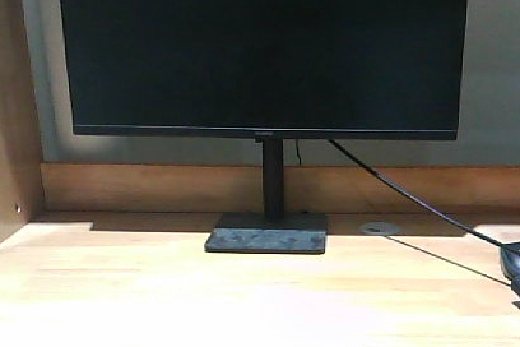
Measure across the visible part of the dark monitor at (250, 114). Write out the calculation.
Physical size ≈ 54.1 cm
Opposite edges: (72, 114), (459, 114)
Size in the image = 459 - 72 = 387 px
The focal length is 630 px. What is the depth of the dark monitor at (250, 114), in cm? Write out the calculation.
Distance = focal length * physical size / size in the image = 630 * 54.1 / 387 = 88.1 cm
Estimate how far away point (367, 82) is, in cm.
89.1
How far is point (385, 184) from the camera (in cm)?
108.4
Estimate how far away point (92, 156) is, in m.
1.068
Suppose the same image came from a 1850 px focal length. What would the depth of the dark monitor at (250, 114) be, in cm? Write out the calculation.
Distance = focal length * physical size / size in the image = 1850 * 54.1 / 387 = 258.6 cm
